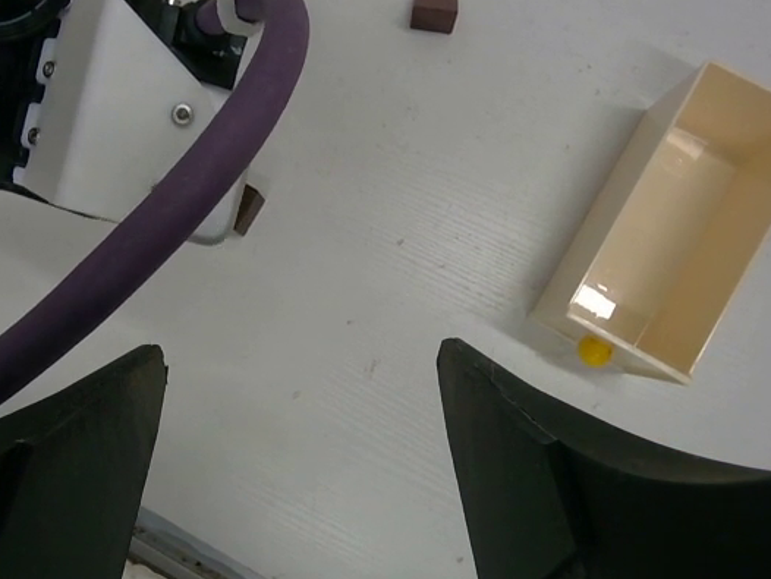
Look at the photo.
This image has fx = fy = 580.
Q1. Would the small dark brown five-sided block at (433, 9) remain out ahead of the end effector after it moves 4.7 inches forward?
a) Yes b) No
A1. a

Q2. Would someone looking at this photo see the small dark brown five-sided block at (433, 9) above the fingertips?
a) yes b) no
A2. a

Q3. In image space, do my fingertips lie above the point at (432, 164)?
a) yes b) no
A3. b

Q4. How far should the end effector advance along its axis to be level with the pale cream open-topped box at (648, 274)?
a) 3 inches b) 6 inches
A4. b

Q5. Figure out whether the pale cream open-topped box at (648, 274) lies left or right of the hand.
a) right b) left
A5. a

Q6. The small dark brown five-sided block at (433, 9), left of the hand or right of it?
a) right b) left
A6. a

